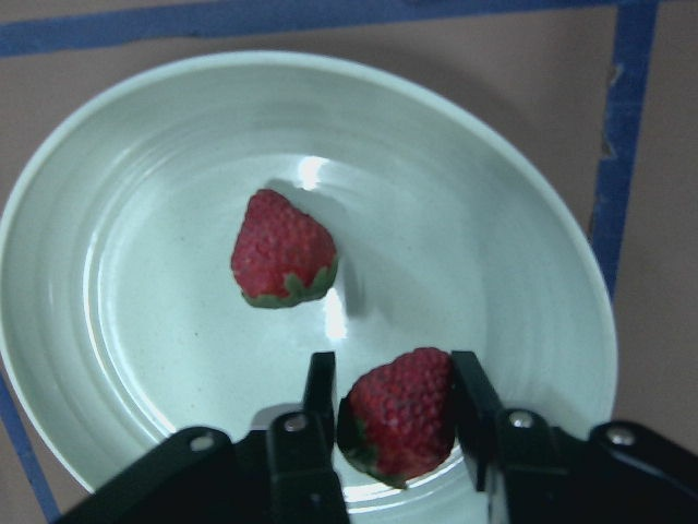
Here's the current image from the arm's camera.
Point [129, 27] sits 5.8 in from the camera.
Point [480, 142] lies at roughly 5.0 in from the camera.
Along the depth axis, point [122, 416] lies beyond point [530, 459] by 3.8 in.
The estimated depth of point [665, 407] from the camera is 6.9 in.
The real-world distance between point [9, 243] and point [480, 142] is approximately 5.6 in.
Point [9, 243] sits 6.1 in from the camera.
